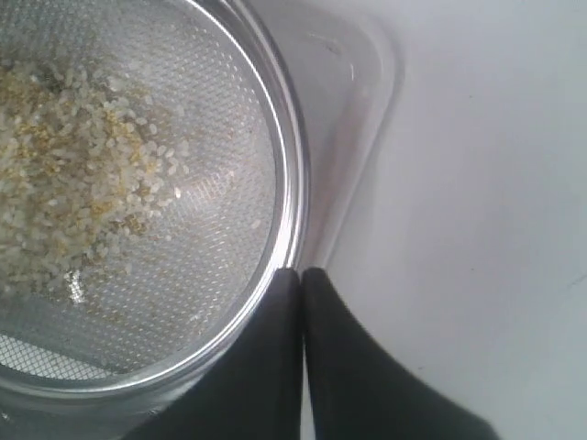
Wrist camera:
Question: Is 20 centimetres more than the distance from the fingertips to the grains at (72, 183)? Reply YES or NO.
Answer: YES.

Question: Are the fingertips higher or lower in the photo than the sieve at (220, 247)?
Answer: Lower.

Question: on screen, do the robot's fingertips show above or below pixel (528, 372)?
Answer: Above.

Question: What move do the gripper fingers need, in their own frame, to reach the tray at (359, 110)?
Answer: 3.4 centimetres to the right, then 3.6 centimetres up, then 11.7 centimetres forward.

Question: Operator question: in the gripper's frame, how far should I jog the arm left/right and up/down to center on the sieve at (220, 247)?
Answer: 3.3 centimetres to the left, then 2.5 centimetres down.

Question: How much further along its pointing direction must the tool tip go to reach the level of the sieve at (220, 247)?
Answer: Roughly 9.3 centimetres.

